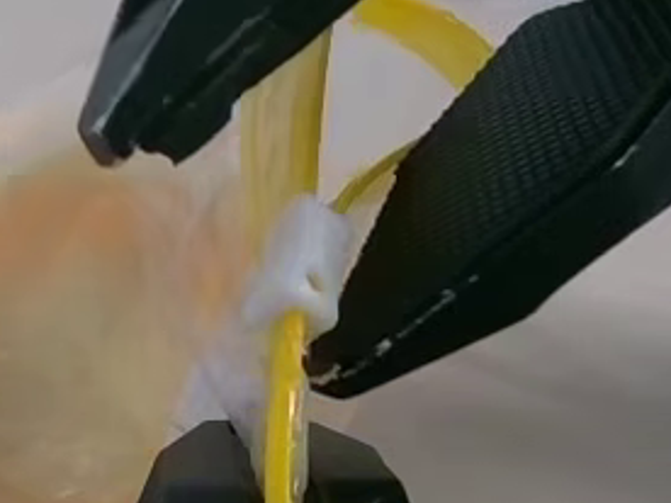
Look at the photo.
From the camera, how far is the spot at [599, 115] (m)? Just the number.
0.10
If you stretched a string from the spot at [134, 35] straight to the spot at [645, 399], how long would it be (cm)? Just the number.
21
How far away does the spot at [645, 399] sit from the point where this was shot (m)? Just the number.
0.25
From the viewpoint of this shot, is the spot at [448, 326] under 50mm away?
no
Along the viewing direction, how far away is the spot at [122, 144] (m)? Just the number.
0.07
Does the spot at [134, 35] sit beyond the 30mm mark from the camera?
yes
